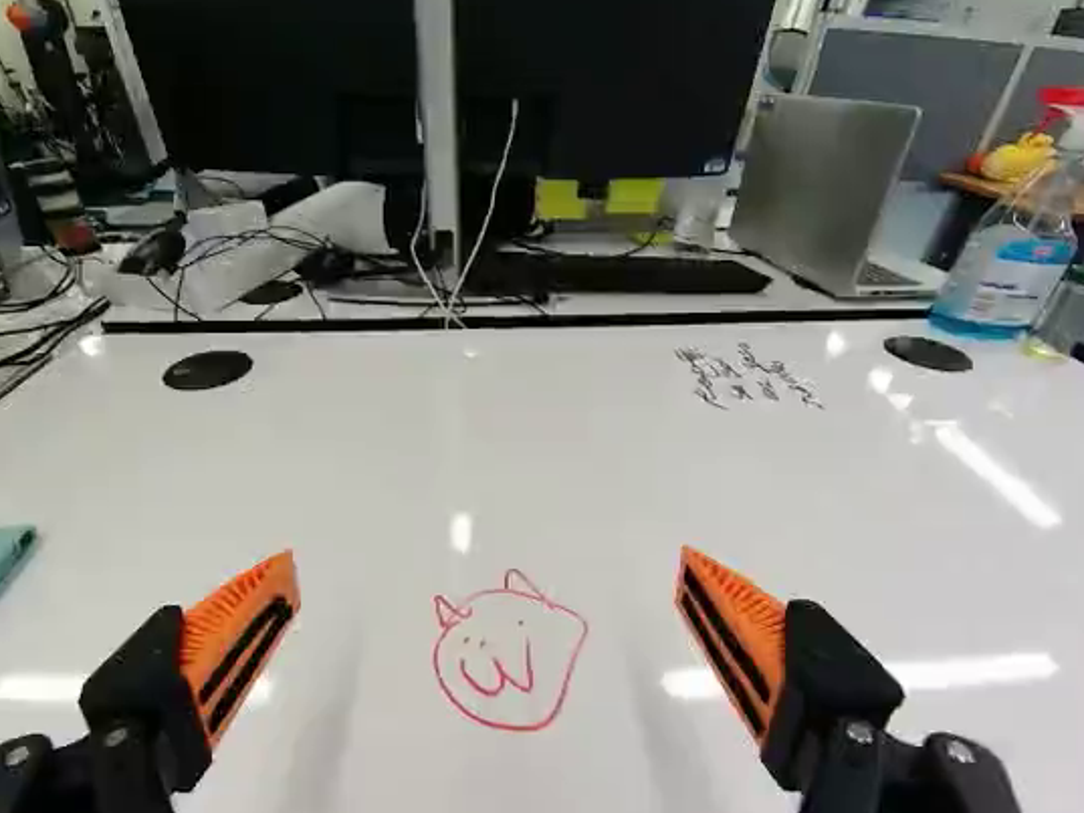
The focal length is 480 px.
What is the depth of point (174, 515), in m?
0.353
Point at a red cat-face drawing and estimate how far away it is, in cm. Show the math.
Pixel: (511, 654)
Edge pixels: (509, 569), (509, 729)
Apparent span = 729 − 569 = 160 px
True span ≈ 9.5 cm
Distance from the camera = focal length × true span ÷ apparent span = 480 × 9.5 ÷ 160 = 28.5 cm
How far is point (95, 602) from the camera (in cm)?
29.4
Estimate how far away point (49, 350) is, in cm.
60.3
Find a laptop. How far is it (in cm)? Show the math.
Pixel: (826, 188)
Edge pixels: (828, 97), (828, 295)
Apparent span = 295 − 97 = 198 px
True span ≈ 26.5 cm
Distance from the camera = focal length × true span ÷ apparent span = 480 × 26.5 ÷ 198 = 64.2 cm
